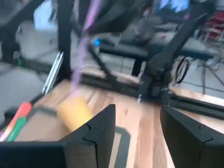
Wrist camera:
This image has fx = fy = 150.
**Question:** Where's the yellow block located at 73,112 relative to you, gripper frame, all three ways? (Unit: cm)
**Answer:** left: 13.0 cm, down: 13.2 cm, forward: 21.7 cm

